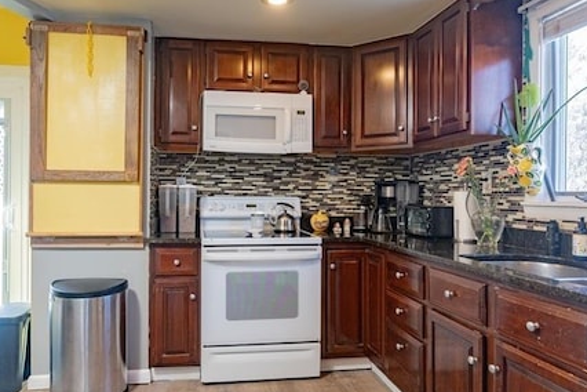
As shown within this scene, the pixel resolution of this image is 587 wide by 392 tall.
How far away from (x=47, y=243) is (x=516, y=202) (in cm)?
268

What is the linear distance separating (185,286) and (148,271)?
246 mm

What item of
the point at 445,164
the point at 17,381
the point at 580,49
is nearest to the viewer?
the point at 580,49

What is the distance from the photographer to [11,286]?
338cm

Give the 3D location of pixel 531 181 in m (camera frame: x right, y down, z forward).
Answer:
(1.14, -0.07, 2.34)

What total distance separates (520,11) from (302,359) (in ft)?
7.72

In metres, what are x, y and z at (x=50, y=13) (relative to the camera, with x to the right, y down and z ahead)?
(-1.45, -1.09, 2.83)

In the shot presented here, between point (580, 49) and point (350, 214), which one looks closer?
point (580, 49)

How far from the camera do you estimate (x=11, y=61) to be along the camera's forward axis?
3.30 m

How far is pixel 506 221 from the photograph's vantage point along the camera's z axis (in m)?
2.66

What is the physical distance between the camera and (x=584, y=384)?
1407 mm

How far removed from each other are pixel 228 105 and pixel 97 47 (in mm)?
864

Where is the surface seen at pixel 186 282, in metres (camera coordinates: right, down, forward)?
(-0.66, 0.53, 3.00)

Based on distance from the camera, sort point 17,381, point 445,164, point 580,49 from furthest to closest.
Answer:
1. point 445,164
2. point 17,381
3. point 580,49

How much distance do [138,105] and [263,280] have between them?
4.32ft

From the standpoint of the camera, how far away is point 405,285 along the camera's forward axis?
8.48 ft

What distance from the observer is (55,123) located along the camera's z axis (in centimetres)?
283

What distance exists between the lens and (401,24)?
9.95 feet

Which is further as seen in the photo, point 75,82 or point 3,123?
point 3,123

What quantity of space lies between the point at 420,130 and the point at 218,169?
4.86 feet

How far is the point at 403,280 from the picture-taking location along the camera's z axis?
2617mm

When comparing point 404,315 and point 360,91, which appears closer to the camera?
point 404,315

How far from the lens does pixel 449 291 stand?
2.13 metres
